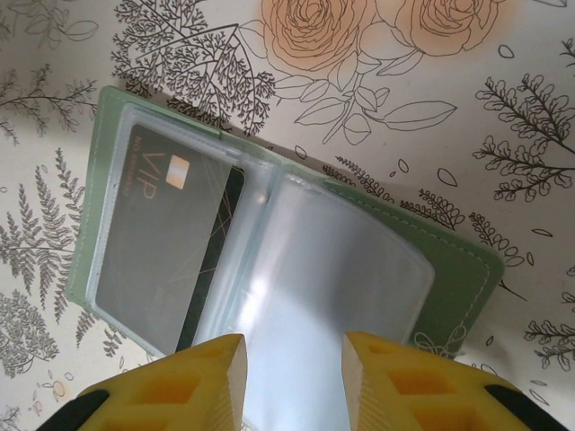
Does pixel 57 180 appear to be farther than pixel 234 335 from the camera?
Yes

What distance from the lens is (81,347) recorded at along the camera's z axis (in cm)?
18.2

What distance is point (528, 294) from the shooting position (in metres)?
0.100

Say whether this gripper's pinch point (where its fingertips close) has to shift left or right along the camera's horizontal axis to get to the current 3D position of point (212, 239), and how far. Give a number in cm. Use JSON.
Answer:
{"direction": "left", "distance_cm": 3.0}

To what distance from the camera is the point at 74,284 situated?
0.565ft

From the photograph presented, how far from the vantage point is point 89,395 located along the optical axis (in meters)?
0.062

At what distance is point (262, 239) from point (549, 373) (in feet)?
0.314

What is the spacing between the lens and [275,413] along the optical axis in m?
0.129

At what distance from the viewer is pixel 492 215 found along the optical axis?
0.101m

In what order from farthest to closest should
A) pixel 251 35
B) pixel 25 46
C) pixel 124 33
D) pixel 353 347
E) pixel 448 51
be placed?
pixel 25 46 → pixel 124 33 → pixel 251 35 → pixel 448 51 → pixel 353 347

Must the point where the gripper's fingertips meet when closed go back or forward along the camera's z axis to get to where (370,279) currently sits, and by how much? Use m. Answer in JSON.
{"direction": "forward", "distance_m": 0.018}

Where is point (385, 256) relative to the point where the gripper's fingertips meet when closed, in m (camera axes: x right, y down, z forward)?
(0.028, -0.023, 0.015)

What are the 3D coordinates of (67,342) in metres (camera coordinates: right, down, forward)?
(-0.119, 0.068, 0.186)

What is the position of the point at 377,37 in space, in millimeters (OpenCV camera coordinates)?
(27, -55, 108)

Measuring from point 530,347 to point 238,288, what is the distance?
9.5 cm

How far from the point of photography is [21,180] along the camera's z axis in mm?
186

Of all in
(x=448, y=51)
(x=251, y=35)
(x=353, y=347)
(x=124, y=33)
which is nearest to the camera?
(x=353, y=347)

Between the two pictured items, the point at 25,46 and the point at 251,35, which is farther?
the point at 25,46

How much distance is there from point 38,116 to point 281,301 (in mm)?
156

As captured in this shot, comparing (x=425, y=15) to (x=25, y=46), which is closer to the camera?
(x=425, y=15)

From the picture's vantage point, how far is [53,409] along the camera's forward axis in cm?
19.8

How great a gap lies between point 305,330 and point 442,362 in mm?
57

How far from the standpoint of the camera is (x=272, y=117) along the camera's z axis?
12.5 centimetres

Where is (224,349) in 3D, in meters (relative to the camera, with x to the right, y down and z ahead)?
(-0.015, 0.031, 0.080)

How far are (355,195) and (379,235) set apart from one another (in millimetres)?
16

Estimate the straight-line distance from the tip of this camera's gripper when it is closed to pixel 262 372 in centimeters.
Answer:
4.6

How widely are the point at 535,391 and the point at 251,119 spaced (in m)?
0.125
